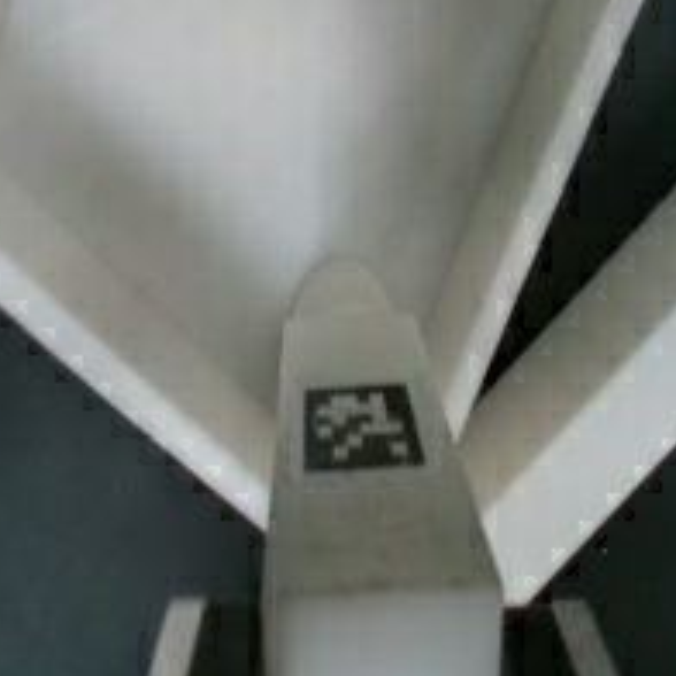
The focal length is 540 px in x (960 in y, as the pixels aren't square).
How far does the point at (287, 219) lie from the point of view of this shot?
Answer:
14.6 centimeters
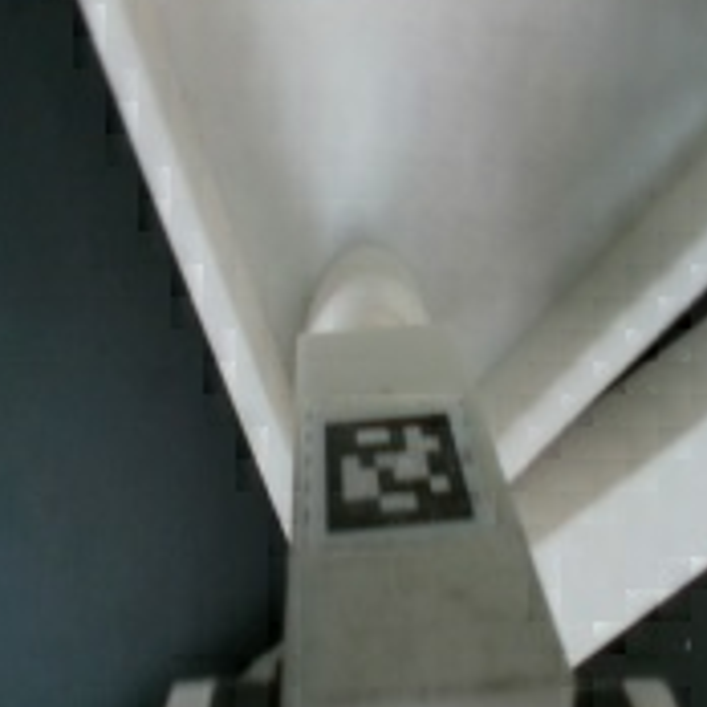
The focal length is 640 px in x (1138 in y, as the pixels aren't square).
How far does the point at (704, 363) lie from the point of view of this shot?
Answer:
15.5 centimeters
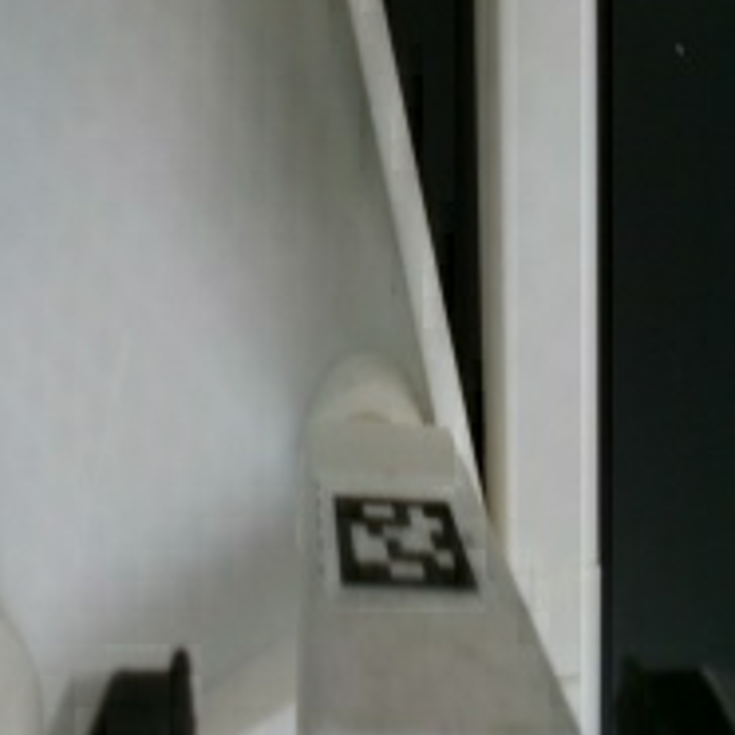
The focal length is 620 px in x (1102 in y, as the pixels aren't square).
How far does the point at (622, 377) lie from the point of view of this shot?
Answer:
16.7 centimeters
